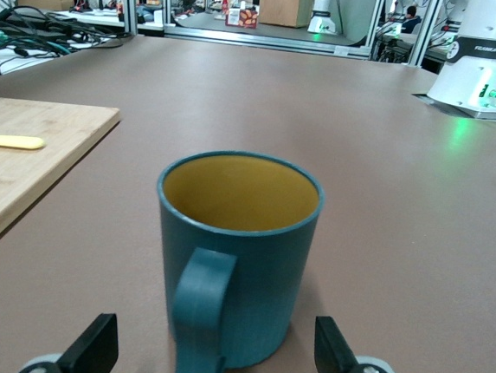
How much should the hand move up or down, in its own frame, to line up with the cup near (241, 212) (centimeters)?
up: 4.6
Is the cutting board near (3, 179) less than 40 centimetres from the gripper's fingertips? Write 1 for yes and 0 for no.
1
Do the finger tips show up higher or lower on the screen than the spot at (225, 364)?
higher
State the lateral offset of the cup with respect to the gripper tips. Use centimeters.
right: 1.2
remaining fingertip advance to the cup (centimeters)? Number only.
5.7
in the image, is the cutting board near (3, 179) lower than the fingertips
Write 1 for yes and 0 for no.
0
